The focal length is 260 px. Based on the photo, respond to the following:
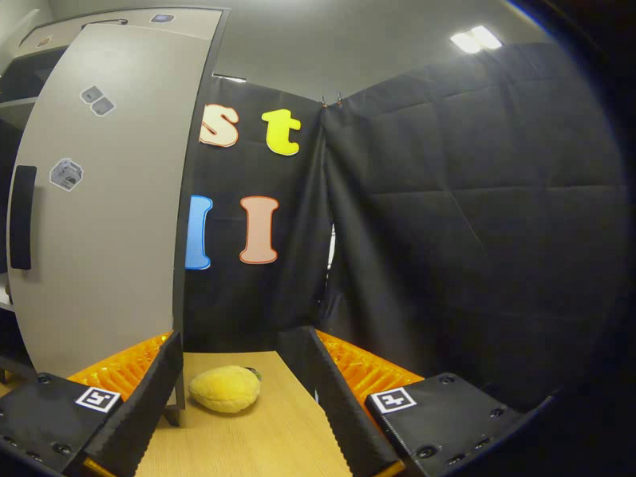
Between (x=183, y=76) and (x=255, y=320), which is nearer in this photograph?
(x=183, y=76)

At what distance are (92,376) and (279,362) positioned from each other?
887 millimetres

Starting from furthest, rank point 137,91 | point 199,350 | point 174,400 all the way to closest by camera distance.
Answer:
point 199,350, point 174,400, point 137,91

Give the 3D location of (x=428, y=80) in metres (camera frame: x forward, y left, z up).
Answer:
(0.734, -0.480, 0.645)

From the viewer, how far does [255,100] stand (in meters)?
1.001

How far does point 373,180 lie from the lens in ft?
3.055

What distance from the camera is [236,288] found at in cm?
96.9

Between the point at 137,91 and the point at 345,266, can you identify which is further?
the point at 345,266

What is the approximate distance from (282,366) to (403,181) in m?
0.828

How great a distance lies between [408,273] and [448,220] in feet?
0.753

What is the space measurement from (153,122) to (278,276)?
2.927ft

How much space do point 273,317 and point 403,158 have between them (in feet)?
2.913

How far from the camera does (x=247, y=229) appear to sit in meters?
0.986

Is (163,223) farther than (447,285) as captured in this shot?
No

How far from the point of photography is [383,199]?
0.890 meters

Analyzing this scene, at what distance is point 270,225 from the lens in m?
1.043

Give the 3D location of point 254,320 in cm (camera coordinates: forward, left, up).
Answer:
(101.6, 25.1, -39.9)

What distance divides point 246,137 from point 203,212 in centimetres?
41.5

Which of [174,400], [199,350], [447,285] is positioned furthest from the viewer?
[199,350]

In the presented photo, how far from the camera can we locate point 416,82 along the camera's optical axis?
77.6 cm

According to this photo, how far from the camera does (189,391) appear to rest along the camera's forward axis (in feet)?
1.549

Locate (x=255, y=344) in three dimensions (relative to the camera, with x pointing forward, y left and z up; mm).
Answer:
(1015, 245, -532)

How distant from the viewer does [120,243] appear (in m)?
0.267
